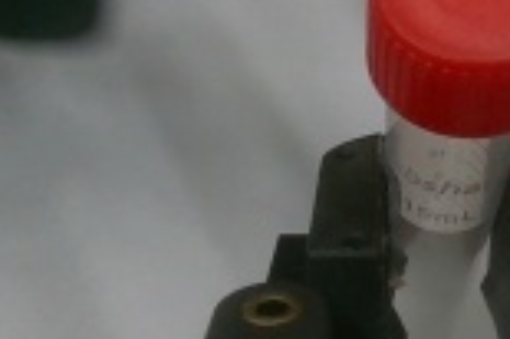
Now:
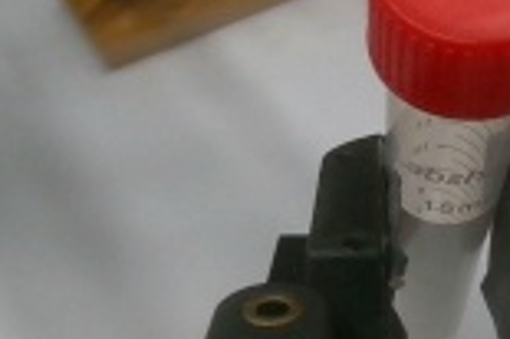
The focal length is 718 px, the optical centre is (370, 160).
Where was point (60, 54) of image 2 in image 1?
out of view
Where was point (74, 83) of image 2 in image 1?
out of view
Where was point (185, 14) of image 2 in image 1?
out of view
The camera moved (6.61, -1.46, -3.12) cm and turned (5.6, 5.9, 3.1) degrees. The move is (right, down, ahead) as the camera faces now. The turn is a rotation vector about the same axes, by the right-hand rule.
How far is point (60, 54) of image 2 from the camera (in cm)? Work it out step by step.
In image 1: out of view, so can't triangulate
Depth by eye ~ 35.2 cm
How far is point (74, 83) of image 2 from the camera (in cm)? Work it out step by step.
In image 1: out of view, so can't triangulate
Depth by eye ~ 33.8 cm
